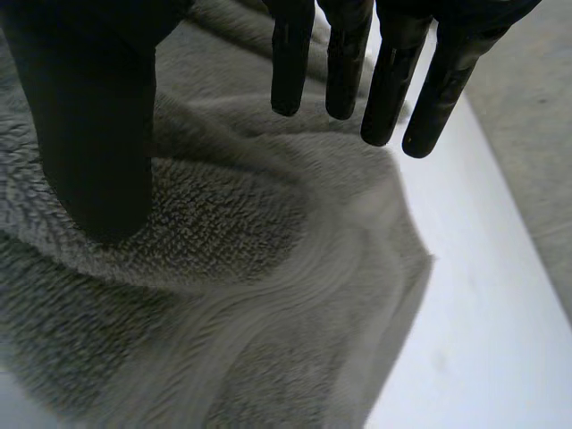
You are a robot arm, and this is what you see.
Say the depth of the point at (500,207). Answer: Close to 20 in.
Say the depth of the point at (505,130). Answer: Close to 24 in.
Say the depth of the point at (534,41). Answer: Close to 25 in.
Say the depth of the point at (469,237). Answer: Close to 16 in.
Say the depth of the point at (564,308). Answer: Close to 19 in.
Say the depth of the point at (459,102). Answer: Close to 26 in.
